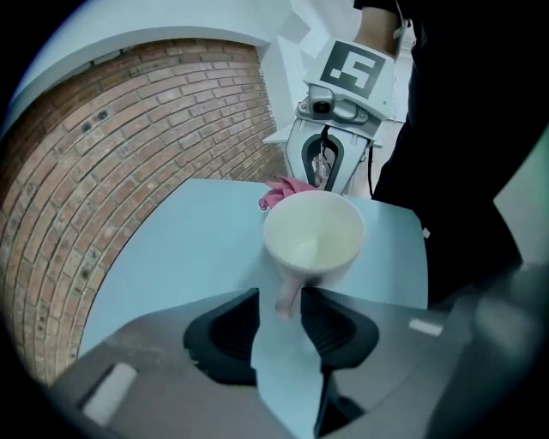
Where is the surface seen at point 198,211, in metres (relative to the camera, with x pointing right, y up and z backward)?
(-0.212, 0.031, -0.318)

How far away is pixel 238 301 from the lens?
81 millimetres

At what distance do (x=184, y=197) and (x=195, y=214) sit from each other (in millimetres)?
160

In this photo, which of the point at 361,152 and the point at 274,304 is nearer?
the point at 361,152

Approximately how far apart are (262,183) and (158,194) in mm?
466

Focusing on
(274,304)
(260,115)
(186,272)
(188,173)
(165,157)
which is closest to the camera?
(274,304)

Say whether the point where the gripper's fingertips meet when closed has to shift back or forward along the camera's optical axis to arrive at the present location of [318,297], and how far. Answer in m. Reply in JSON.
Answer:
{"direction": "back", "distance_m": 0.024}

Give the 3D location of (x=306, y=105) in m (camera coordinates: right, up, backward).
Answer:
(0.032, 0.125, -0.108)

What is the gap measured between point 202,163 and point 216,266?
58.9 cm

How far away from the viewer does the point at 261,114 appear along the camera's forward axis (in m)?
0.797

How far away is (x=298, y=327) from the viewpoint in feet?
0.402

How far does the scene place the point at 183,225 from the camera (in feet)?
0.976

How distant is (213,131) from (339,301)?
0.810 metres

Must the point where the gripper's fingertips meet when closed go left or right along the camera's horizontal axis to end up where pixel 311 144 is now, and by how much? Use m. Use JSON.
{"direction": "right", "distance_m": 0.033}

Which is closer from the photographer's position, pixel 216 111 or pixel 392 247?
pixel 392 247

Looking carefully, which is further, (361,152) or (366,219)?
(366,219)

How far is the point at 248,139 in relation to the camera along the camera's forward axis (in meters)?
0.774

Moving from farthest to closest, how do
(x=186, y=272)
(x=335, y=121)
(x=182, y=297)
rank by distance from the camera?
(x=186, y=272), (x=182, y=297), (x=335, y=121)

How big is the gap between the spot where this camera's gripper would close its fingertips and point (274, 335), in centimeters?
8.0

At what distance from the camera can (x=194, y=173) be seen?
54.3cm

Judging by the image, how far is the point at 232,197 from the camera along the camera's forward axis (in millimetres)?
319

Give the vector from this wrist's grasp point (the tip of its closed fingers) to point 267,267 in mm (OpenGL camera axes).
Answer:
(-22, -12, -71)

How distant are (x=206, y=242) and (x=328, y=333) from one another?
9.81 inches

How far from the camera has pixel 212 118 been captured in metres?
0.523

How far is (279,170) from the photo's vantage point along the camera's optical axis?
3.925 feet

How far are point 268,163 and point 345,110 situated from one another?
100.9cm

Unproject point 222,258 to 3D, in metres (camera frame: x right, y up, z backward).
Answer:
(-0.093, -0.061, -0.207)
